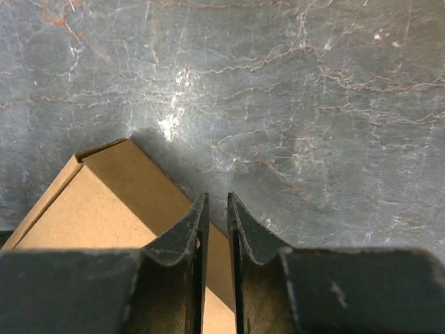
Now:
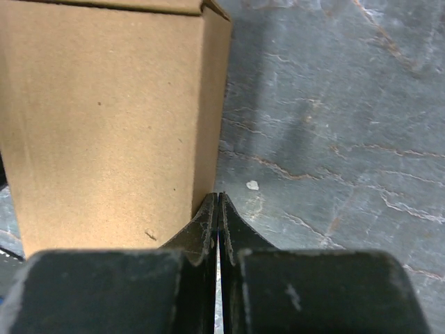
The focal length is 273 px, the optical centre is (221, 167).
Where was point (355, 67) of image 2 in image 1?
[279, 207]
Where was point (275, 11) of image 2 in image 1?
[218, 174]
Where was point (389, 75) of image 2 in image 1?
[303, 211]
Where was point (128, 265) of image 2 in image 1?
on the gripper
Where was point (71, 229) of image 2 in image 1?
out of view
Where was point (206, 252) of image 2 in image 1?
on the gripper
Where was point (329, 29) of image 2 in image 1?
[256, 184]
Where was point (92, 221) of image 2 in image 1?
out of view
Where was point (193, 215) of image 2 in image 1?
on the gripper
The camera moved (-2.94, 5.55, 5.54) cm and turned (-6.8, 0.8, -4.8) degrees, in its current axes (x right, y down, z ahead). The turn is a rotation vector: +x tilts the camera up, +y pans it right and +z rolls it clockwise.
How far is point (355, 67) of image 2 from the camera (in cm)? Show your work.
In image 1: (279, 207)
Lens distortion: small
Corrected for the turn = (279, 207) rotated by (6.8, -0.8, 4.8) degrees = (272, 179)
Shift in y = 179 − 67 = 112 px
Pixels from centre = 179 − 167 = 12 px
Depth = (focal length × move down − pixels from centre × move ahead) / shift = (273 × 5.55 − 12 × 5.54) / 112 = (1515.15 − 66.48) / 112 = 1448.67 / 112 = 12.9 cm
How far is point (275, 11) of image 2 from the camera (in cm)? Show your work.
In image 1: (218, 174)
Lens distortion: small
Corrected for the turn = (218, 174) rotated by (6.8, -0.8, 4.8) degrees = (215, 141)
Shift in y = 141 − 11 = 130 px
Pixels from centre = 141 − 167 = -26 px
Depth = (focal length × move down − pixels from centre × move ahead) / shift = (273 × 5.55 − (-26) × 5.54) / 130 = (1515.15 − (-144.04)) / 130 = 1659.19 / 130 = 12.8 cm
